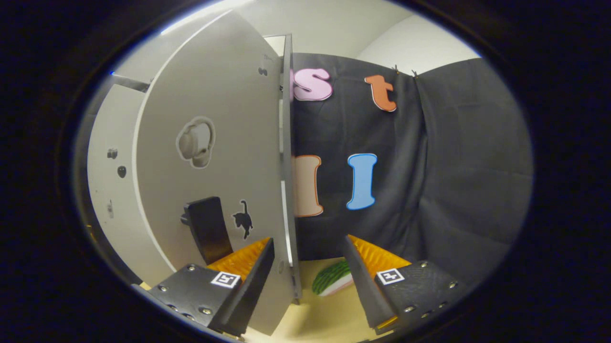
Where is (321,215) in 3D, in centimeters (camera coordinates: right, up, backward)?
(7.7, -22.2, -72.0)

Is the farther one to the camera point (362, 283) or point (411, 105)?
point (411, 105)

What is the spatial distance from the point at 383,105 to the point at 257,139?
776 millimetres

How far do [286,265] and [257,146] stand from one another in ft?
1.00

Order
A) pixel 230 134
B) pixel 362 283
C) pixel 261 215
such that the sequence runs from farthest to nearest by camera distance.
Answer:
1. pixel 261 215
2. pixel 230 134
3. pixel 362 283

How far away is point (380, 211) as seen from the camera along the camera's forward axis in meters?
0.73

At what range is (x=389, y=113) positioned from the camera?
27.01 inches

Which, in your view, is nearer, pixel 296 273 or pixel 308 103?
pixel 296 273

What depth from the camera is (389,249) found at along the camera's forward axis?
0.77m

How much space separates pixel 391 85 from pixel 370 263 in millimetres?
1035

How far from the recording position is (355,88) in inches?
25.99

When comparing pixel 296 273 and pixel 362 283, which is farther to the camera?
pixel 296 273

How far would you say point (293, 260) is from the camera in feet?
1.07

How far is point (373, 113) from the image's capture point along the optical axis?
0.68m

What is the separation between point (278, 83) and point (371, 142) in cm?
56.8

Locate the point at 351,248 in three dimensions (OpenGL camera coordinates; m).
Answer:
(0.039, -0.072, -0.114)

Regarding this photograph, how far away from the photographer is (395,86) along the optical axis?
2.231 ft

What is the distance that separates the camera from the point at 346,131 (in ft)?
2.23

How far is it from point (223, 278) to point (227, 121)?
16.7 centimetres

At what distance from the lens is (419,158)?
0.71m

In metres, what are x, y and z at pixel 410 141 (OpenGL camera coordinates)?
(0.589, 0.215, -0.700)

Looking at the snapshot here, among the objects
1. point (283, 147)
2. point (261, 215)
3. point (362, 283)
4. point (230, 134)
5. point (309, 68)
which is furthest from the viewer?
point (309, 68)

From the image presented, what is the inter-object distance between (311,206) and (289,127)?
507mm
